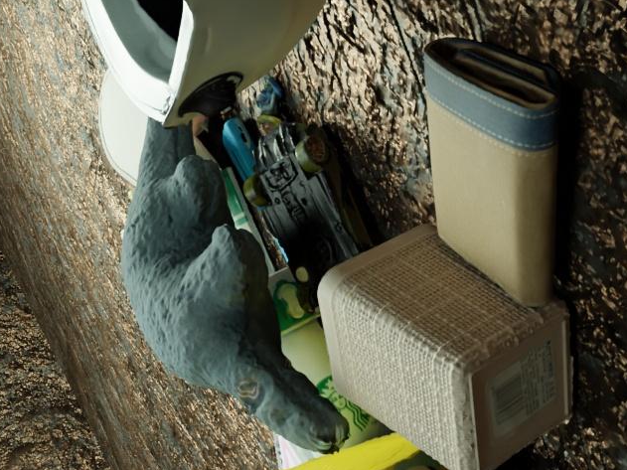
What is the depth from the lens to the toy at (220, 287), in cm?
65.1
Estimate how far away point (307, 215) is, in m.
0.609
